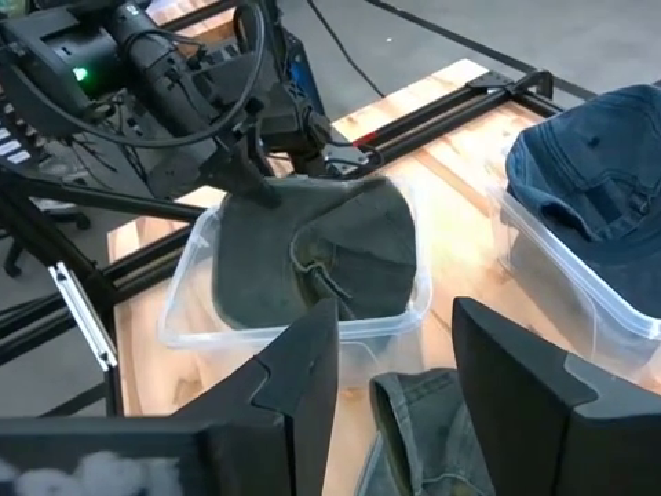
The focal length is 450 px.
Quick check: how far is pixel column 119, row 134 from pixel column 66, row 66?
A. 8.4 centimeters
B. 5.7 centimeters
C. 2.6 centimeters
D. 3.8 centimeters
B
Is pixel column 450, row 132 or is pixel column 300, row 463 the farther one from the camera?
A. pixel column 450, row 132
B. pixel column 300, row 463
A
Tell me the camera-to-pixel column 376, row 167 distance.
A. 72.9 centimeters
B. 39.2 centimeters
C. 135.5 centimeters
A
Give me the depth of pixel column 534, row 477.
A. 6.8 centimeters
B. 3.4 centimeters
A
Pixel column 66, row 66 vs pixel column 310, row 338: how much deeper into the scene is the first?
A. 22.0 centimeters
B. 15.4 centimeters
A
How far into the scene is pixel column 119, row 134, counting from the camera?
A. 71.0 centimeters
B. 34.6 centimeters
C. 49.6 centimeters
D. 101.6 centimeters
B
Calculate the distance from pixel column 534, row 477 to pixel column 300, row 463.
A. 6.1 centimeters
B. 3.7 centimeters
B
